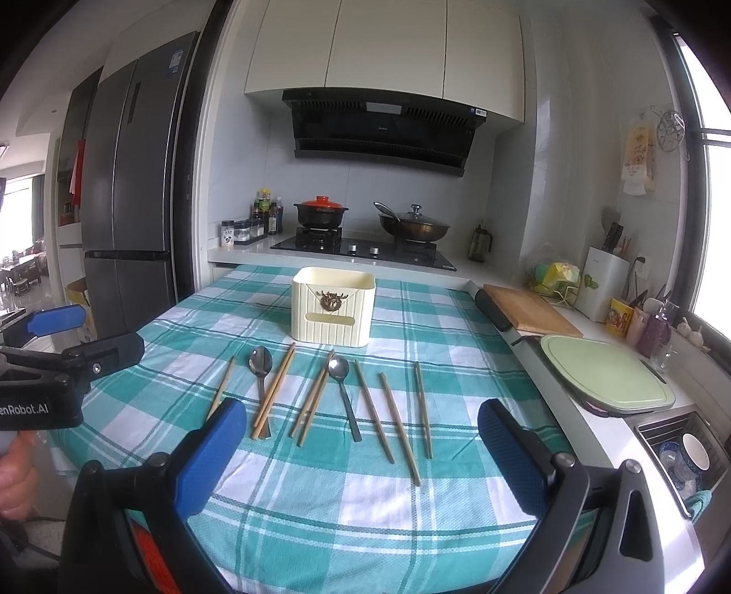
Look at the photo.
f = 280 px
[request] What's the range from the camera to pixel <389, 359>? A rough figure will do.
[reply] Maybe 21in.
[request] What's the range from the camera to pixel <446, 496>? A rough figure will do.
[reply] Maybe 11in.
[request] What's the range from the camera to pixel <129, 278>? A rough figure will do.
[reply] Maybe 40in.
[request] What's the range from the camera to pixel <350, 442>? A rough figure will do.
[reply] Maybe 13in.
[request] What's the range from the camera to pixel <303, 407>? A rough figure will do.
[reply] Maybe 15in.
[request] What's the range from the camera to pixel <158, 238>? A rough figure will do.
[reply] Maybe 37in.
